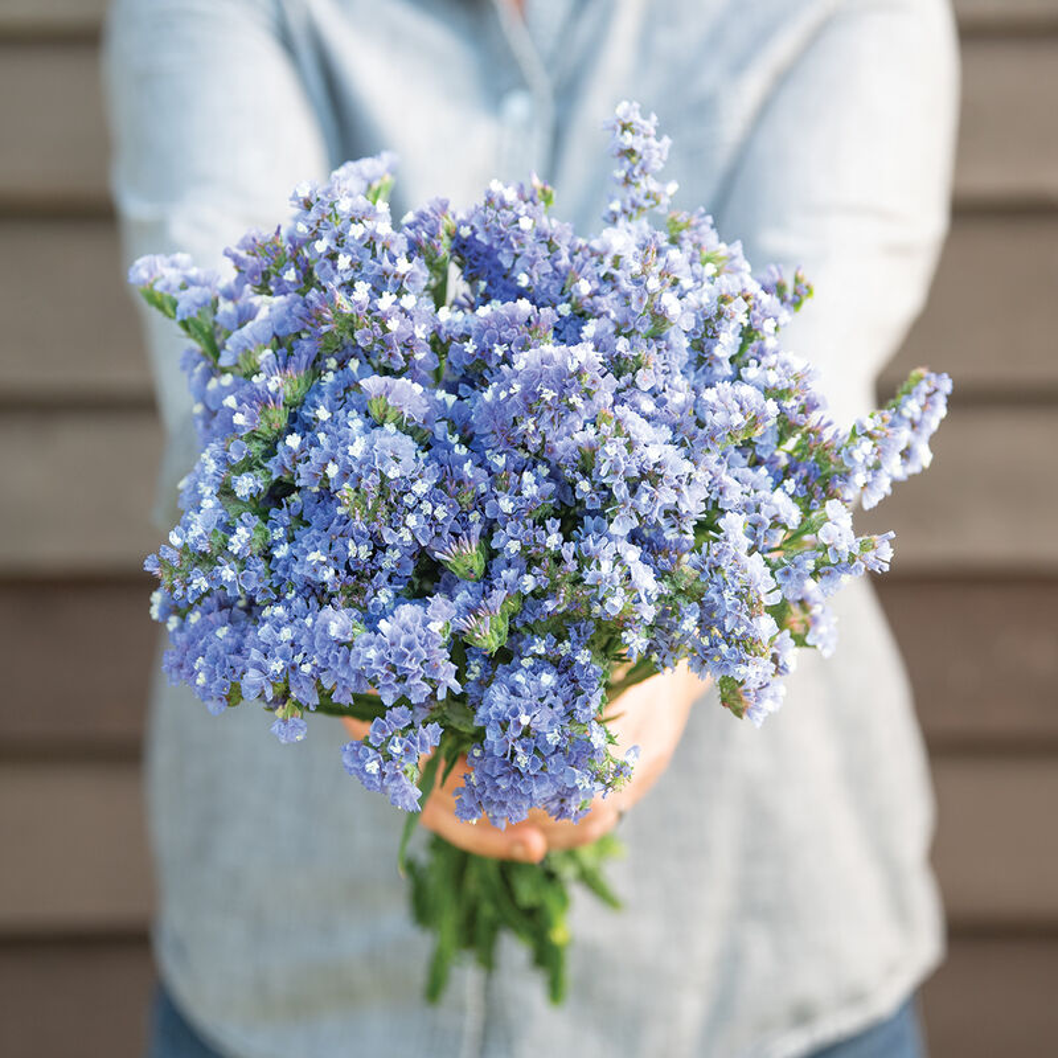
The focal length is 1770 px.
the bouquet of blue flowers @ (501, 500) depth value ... 57.5cm.
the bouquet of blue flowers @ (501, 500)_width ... 27.0cm.
